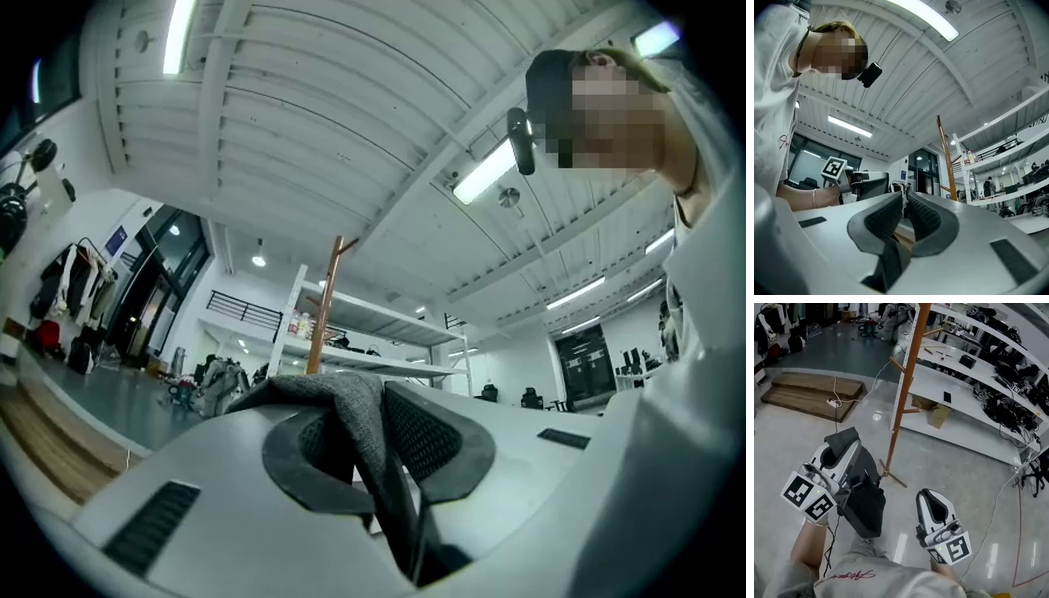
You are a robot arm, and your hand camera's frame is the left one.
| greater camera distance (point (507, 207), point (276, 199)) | point (276, 199) |
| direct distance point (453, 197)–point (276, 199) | 6.3 feet |
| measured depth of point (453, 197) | 5.2 feet |
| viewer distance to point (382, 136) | 3.8 feet |
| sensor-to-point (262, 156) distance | 4.1 feet |
